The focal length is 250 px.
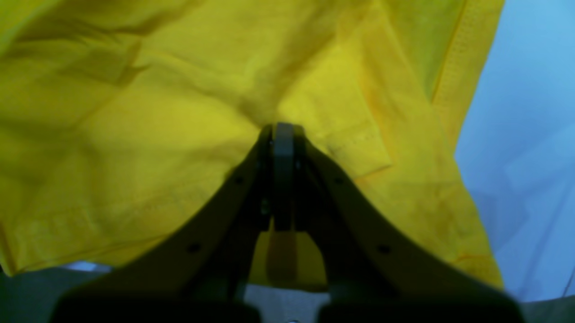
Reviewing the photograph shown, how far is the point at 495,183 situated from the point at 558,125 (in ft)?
0.123

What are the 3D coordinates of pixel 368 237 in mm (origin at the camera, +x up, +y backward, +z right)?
(-19, -61, 20)

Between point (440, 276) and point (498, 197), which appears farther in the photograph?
point (498, 197)

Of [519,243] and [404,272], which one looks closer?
[404,272]

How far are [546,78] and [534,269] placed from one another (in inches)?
3.89

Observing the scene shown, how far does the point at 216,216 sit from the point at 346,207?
1.45 inches

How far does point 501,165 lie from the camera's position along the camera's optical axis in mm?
118

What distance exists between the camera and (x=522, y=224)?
4.88 inches

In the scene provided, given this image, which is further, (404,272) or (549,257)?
(549,257)

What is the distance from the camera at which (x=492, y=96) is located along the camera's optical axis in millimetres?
114

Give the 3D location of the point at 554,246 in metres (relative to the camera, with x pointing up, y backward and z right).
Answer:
(-0.044, -0.126, 0.139)

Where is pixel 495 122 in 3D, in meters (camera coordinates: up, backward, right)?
(0.019, -0.115, 0.098)

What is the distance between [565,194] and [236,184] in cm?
16.0

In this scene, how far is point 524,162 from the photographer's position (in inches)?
4.61

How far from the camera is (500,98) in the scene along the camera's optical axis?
113 millimetres

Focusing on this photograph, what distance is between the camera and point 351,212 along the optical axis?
0.227 feet

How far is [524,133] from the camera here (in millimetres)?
114

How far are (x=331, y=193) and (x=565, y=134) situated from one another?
12.4cm

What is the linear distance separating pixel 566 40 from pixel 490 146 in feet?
0.176

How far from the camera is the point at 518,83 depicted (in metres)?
0.111

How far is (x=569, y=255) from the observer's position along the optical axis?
127 millimetres
